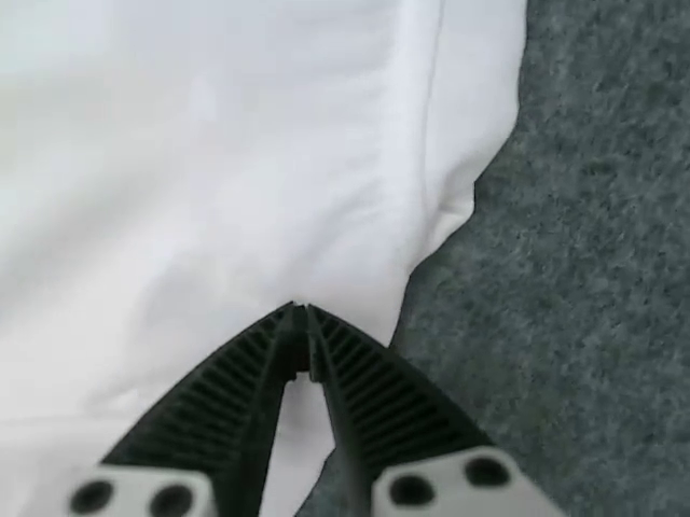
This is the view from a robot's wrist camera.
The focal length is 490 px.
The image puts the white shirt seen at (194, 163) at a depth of 12.1 centimetres.
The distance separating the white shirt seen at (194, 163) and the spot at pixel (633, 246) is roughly 12.3 centimetres.
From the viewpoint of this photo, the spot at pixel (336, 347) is 11.1 centimetres away.
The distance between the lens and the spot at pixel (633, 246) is 14.1 centimetres.
